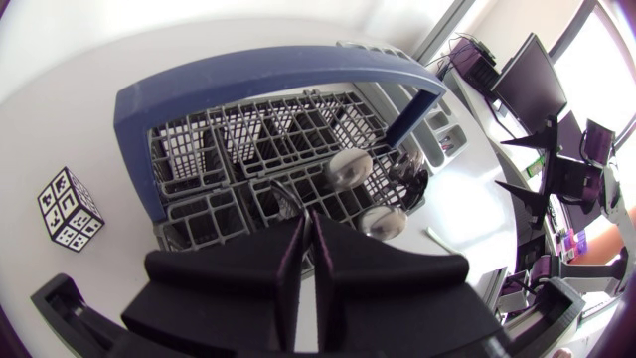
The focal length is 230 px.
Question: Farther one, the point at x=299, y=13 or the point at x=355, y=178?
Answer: The point at x=299, y=13.

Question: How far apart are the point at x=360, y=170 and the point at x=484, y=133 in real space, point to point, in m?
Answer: 0.918m.

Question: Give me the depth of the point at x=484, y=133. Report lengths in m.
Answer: 0.740m.

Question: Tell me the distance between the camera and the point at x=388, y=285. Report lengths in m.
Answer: 0.037m.

